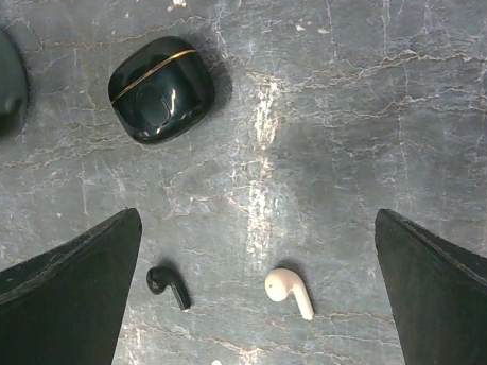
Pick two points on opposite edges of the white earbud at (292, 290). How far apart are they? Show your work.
Real size: about 2.6 cm
Edges: (267, 276), (310, 301)
Apparent size = sqrt((310 - 267)^2 + (301 - 276)^2) = 50 px
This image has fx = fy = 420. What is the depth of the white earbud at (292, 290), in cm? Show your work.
Distance = focal length * real size / apparent size = 420 * 2.6 / 50 = 21.8 cm
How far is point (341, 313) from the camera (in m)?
0.21
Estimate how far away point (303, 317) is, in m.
0.21
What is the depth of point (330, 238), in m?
0.20
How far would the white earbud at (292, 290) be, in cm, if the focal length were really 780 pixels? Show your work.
Distance = focal length * real size / apparent size = 780 * 2.6 / 50 = 40.6 cm
